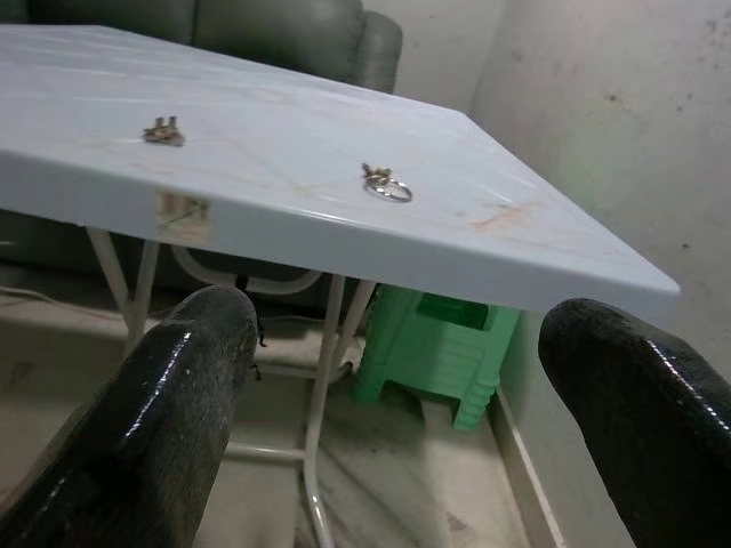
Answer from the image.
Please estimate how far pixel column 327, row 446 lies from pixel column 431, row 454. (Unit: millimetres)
227 millimetres

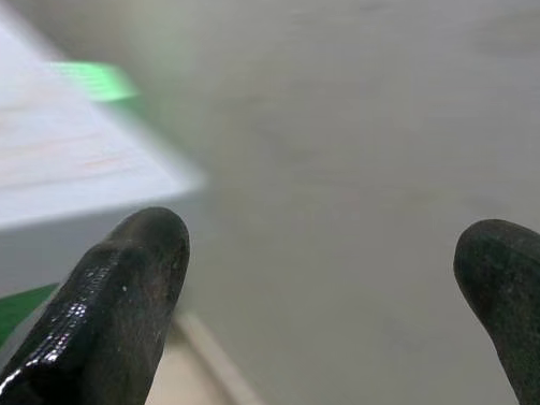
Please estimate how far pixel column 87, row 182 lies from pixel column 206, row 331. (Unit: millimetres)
689 millimetres

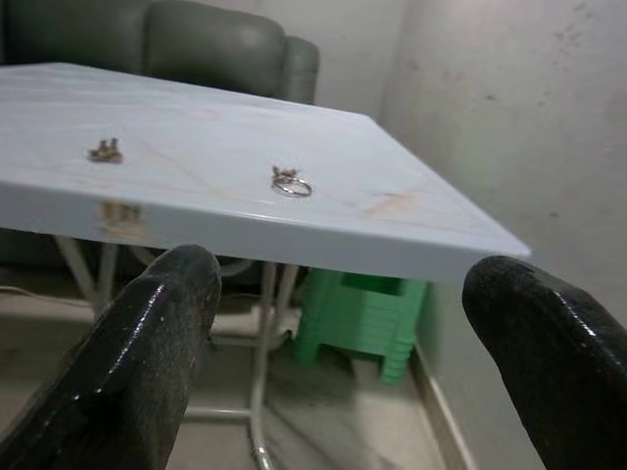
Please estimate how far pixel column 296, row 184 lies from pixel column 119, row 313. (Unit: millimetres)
358 millimetres

